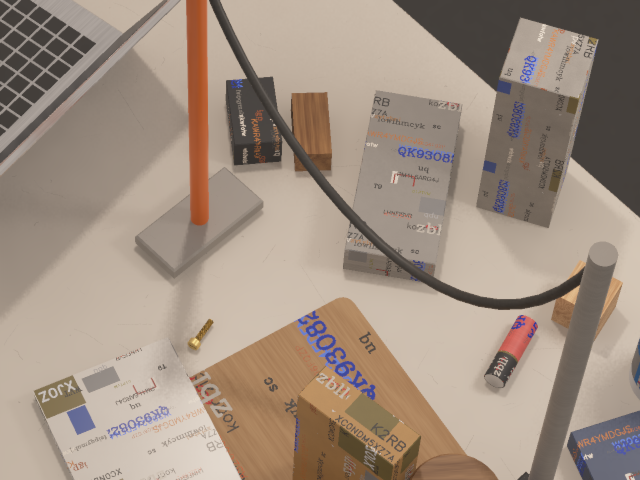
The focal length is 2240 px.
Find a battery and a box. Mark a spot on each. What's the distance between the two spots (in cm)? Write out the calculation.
Battery: pixel (511, 351), depth ~ 202.5 cm
Box: pixel (403, 182), depth ~ 210.0 cm
Offset across the image ~ 18.1 cm
Depth offset = 210.0 - 202.5 = 7.5 cm
Straight-line distance = sqrt(offset across the image**2 + depth offset**2) = sqrt(18.1**2 + 7.5**2) = 19.6 cm
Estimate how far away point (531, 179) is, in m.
2.064
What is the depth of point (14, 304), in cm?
205.6
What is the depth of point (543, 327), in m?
2.064
